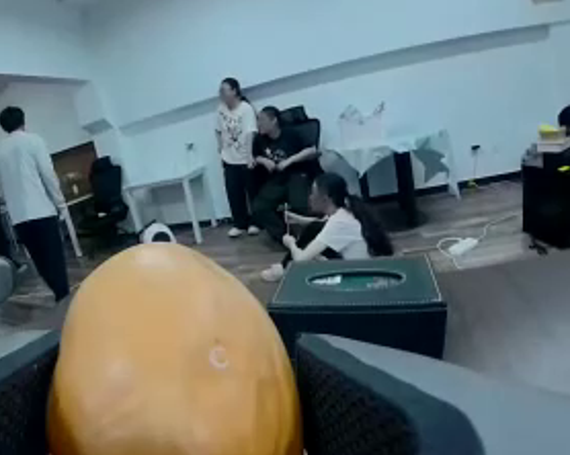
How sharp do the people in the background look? Soft and blurry.
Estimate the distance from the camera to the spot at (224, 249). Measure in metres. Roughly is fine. In this image, the depth of the spot at (224, 249) is roughly 3.1m.
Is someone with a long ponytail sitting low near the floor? Yes, someone is.
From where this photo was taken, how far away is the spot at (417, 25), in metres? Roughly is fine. Seen from the camera, the spot at (417, 25) lies at a depth of 2.9m.
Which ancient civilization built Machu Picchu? Machu Picchu was built by the Inca civilization.
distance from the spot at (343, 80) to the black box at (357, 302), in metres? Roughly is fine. The Euclidean distance from the spot at (343, 80) to the black box at (357, 302) measures 3.3m.
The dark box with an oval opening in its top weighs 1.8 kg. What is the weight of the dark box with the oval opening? The dark box weighs 1.8 kg.
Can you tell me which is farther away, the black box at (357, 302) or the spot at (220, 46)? In terms of distance to the camera, between the black box at (357, 302) and the spot at (220, 46) the larger belongs to the spot at (220, 46).
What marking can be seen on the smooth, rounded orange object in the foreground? It has a small, pale, C-shaped mark on it.
